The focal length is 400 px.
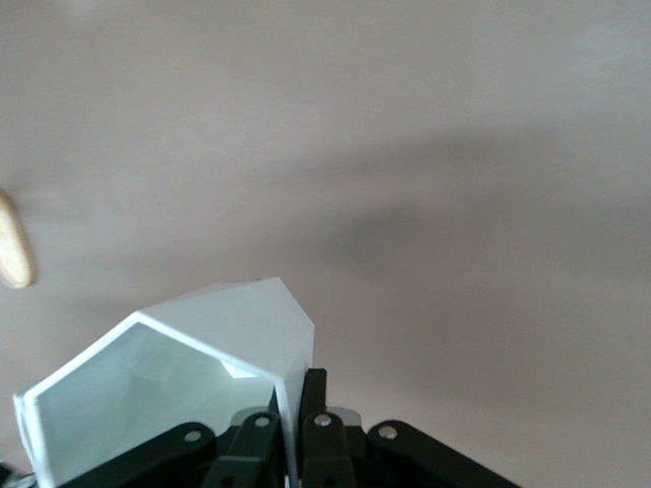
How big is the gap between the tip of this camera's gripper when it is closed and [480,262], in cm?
27.4

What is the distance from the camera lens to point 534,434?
410 mm

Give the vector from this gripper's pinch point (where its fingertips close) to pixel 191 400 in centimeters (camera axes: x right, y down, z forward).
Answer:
(-4.9, 0.8, 0.7)

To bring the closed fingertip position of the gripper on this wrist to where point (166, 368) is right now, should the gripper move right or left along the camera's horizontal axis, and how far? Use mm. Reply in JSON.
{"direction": "left", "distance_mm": 57}

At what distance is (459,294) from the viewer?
402 mm

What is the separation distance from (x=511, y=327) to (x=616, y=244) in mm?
119

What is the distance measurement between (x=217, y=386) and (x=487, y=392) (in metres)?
0.343

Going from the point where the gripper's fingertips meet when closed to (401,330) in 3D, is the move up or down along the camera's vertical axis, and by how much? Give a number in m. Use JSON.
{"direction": "down", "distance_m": 0.038}

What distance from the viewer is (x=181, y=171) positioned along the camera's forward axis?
1.765 ft

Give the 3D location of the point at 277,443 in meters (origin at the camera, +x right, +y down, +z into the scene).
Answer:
(-0.014, 0.056, 0.110)

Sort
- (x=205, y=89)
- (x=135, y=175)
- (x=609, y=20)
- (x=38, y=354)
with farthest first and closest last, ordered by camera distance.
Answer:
(x=38, y=354) > (x=135, y=175) > (x=205, y=89) > (x=609, y=20)

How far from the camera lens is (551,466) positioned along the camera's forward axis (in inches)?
16.22

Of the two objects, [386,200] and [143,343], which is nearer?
[143,343]

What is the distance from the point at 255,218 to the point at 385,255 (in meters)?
0.175

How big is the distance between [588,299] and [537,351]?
71 mm

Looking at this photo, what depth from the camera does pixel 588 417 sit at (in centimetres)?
37.8

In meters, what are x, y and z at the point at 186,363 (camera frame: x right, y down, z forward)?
(-0.062, 0.052, 0.171)

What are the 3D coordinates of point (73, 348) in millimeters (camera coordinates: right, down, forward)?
(-567, 229, 869)

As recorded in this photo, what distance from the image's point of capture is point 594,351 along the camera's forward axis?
0.357m

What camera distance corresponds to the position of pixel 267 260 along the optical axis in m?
0.513

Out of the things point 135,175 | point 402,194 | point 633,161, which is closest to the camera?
point 633,161

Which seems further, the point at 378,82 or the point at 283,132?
the point at 283,132

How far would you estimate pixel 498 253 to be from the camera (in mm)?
372

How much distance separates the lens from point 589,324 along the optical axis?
35.2 cm

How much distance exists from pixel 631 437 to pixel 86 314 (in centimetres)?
88.5

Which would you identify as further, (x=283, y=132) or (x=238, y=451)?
(x=283, y=132)

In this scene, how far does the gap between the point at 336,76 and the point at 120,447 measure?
14.05 inches
